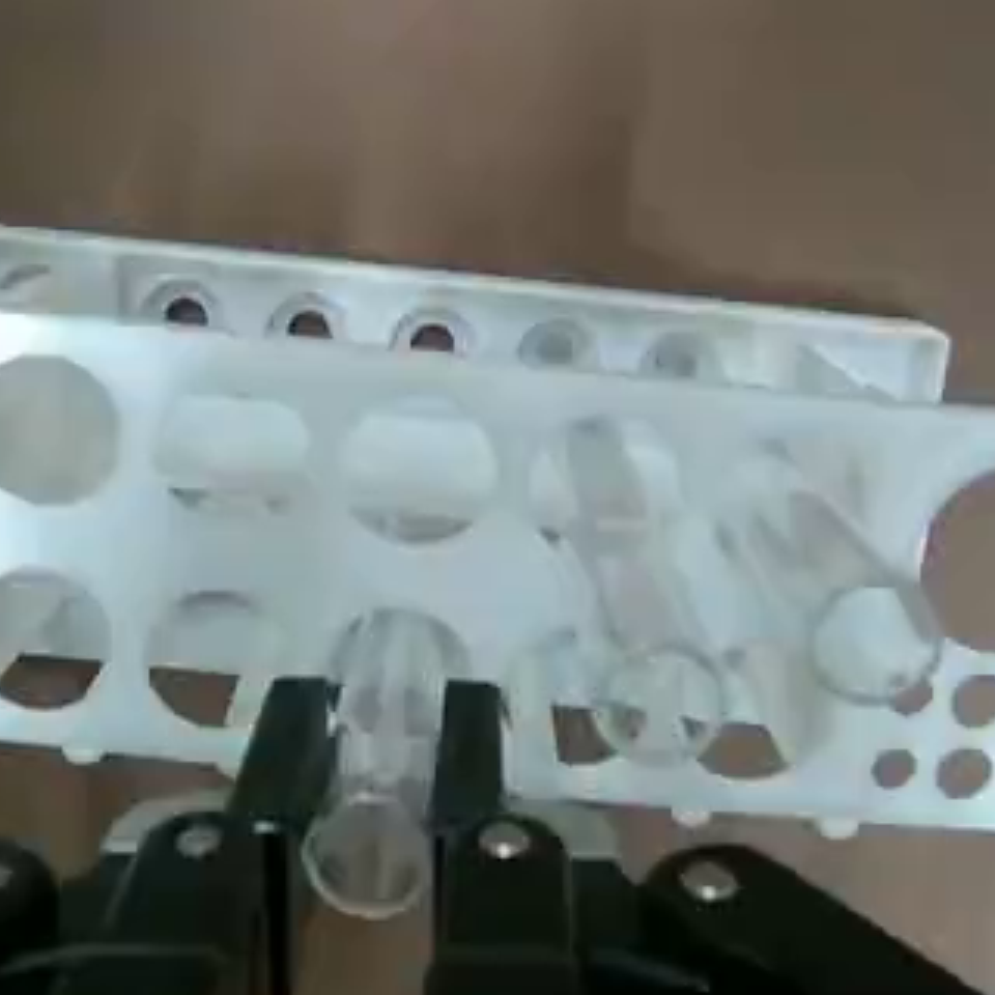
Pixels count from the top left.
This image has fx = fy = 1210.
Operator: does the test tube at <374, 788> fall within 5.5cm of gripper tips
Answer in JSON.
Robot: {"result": true}
